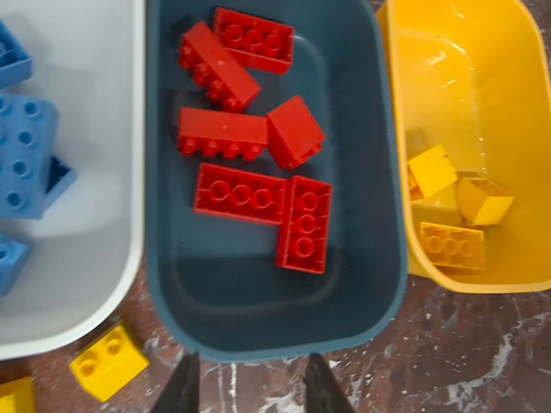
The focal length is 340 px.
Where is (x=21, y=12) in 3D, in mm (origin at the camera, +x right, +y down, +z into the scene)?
(-180, -129, 220)

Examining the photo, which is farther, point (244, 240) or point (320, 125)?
point (320, 125)

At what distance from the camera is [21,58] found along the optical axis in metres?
0.203

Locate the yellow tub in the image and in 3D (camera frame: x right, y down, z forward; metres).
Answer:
(504, 286), at (0.162, 0.052, 0.261)

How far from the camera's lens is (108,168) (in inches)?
9.06

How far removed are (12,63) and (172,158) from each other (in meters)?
0.117

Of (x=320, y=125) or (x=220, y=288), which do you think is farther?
(x=320, y=125)

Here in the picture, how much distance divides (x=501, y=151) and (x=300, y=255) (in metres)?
0.236

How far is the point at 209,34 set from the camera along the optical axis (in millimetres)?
238

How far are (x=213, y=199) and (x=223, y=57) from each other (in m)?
0.097

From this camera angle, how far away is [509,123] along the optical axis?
1.109ft

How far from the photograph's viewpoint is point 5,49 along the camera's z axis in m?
0.202

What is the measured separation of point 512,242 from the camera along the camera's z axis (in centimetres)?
33.2

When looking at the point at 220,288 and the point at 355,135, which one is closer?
the point at 220,288

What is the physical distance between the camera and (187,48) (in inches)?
9.24

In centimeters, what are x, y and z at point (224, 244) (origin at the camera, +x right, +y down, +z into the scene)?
(-3.9, 2.6, 25.5)

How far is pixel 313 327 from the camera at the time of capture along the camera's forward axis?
0.232 m

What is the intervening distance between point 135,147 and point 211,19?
0.142m
